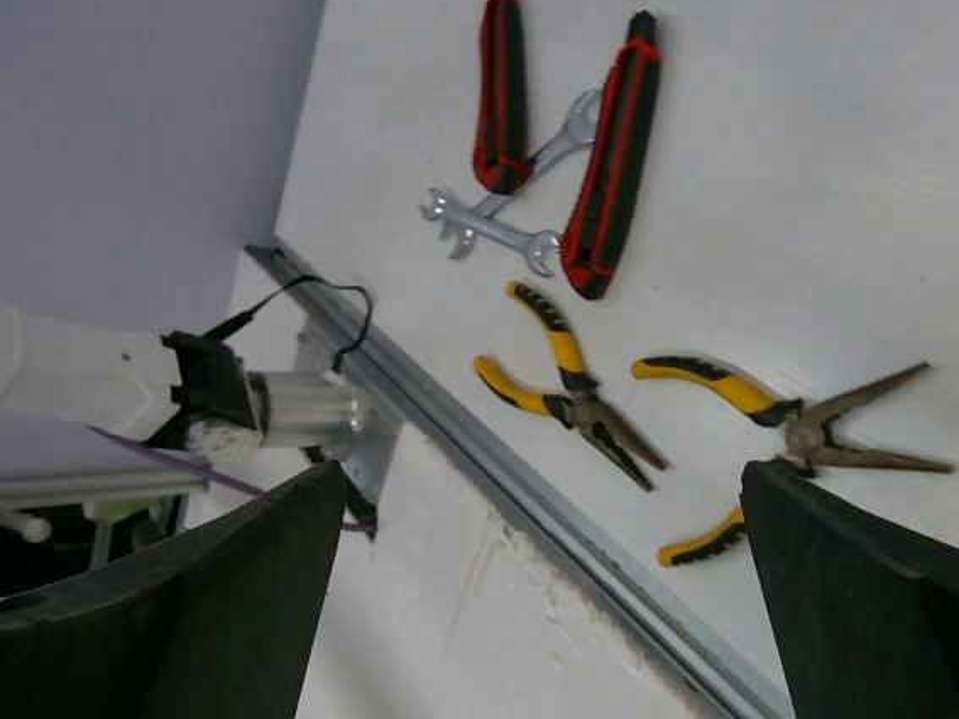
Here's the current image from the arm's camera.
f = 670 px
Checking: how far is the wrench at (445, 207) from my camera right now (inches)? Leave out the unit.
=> 19.8
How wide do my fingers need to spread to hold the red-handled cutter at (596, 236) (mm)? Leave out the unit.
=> 30
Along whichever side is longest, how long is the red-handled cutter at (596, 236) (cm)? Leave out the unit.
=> 15.5
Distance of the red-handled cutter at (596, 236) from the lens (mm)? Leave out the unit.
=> 380
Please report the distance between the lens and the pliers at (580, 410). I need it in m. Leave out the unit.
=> 0.395
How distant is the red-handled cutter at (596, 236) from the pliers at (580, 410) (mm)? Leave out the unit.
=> 102
